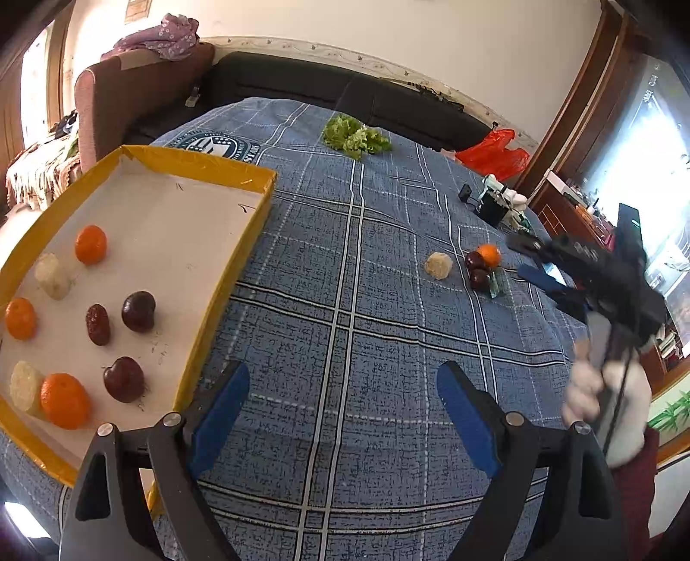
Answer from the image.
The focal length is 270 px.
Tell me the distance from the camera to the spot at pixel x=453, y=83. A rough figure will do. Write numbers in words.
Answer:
one thousand one hundred seventy-four millimetres
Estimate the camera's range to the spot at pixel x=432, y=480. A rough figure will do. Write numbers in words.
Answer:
one hundred forty-eight millimetres
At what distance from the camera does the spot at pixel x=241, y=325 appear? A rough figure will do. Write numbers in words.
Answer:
one hundred eighty-seven millimetres
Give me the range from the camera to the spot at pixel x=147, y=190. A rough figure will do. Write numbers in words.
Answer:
two hundred twenty-eight millimetres
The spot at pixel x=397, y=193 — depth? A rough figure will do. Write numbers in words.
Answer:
three hundred seventy-four millimetres
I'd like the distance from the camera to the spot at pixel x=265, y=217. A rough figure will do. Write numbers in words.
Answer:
two hundred forty-nine millimetres
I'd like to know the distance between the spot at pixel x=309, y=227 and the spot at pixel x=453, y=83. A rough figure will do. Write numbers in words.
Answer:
one thousand six hundred seventy-nine millimetres
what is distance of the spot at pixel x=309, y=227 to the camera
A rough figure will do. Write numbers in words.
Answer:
two hundred seventy-eight millimetres
